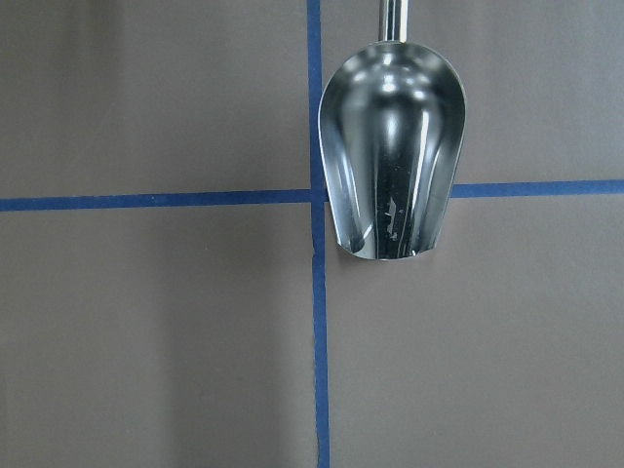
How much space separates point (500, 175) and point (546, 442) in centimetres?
20.2

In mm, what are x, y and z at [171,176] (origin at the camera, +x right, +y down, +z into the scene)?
(-109, -43, 346)

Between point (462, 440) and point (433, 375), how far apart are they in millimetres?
53

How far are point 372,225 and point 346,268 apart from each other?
4.1 centimetres

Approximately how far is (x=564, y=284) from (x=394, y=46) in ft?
0.69

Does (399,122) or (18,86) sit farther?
(18,86)

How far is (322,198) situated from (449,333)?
14.0 centimetres

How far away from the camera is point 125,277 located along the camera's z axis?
34.9 cm

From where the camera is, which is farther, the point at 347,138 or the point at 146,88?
the point at 146,88

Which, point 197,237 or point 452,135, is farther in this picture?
point 197,237

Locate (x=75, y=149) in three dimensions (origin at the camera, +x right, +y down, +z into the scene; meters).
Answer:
(-0.184, -0.064, 0.349)

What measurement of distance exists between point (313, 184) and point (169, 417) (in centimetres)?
21.2

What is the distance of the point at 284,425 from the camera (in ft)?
1.13

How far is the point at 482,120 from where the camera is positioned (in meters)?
0.33

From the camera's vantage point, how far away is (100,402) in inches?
13.83

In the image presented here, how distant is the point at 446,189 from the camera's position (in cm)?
30.9

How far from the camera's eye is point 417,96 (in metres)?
0.30

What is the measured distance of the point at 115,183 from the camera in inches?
13.70

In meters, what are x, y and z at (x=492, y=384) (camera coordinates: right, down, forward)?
(0.134, 0.114, 0.337)

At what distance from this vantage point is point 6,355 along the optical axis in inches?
13.95

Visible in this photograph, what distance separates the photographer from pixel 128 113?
347 mm
